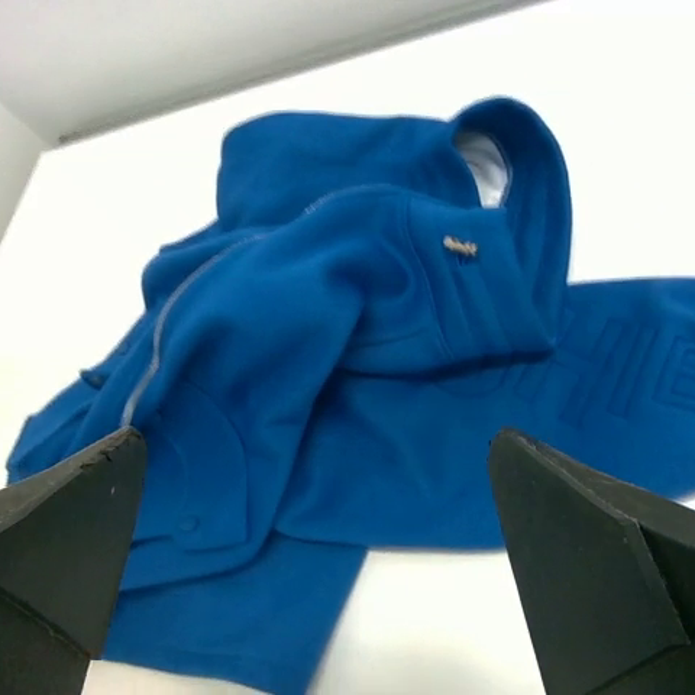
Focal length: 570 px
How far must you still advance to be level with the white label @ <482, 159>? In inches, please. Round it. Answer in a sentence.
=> The white label @ <482, 159> lies ahead of the gripper tips, along the gripper axis, by 14 inches.
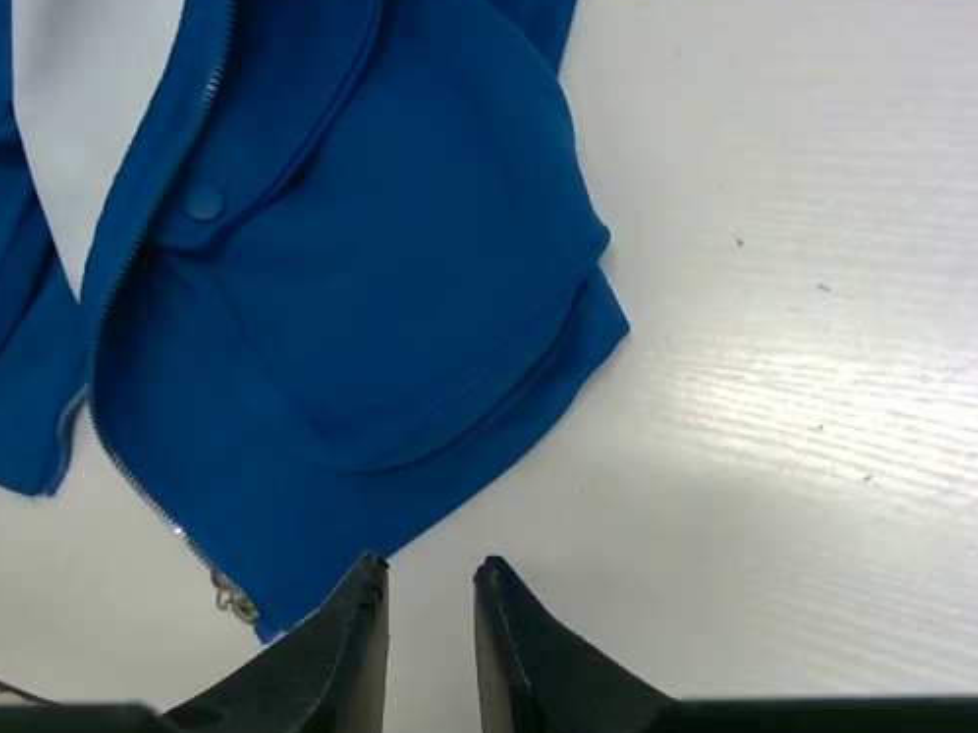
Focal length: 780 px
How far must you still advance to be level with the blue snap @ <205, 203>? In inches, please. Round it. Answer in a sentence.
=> The blue snap @ <205, 203> lies ahead of the gripper tips, along the gripper axis, by 6 inches.
